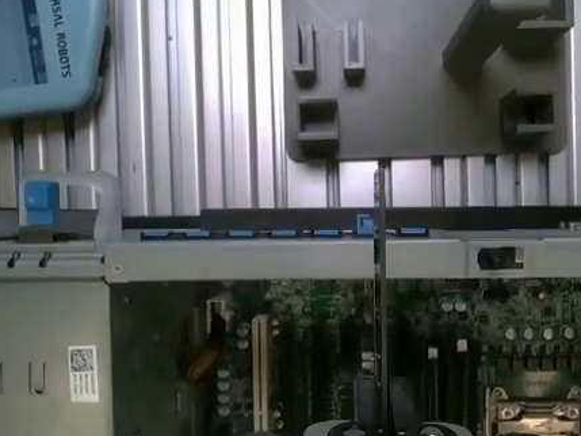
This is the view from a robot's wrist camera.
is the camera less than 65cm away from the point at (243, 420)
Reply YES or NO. YES.
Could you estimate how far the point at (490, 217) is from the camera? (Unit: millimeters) 372mm.
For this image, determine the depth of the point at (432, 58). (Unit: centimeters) 38.4cm.
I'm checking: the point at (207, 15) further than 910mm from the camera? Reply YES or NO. NO.
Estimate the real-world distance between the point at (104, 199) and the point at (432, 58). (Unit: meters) 0.249m.
